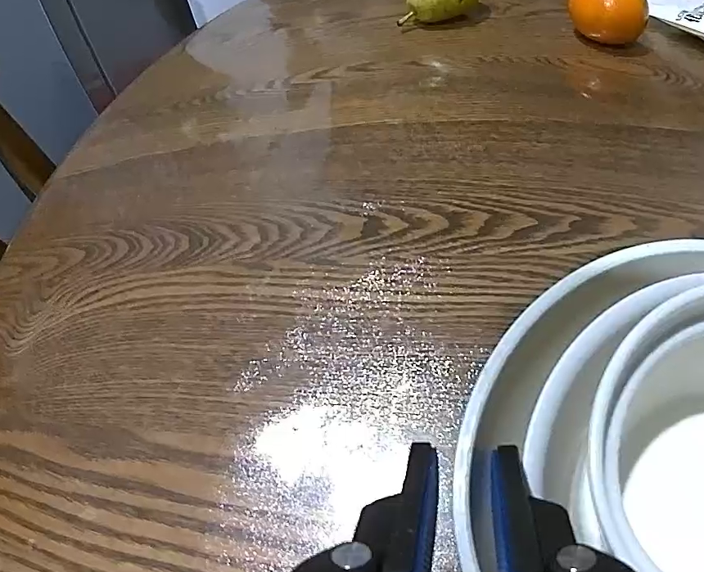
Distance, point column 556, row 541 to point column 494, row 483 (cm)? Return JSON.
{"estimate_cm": 2.1}
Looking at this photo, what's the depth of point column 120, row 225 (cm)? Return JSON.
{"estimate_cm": 30.2}
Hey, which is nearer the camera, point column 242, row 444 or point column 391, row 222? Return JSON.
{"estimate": "point column 242, row 444"}
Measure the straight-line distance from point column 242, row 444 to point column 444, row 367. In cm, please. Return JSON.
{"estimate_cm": 9.0}
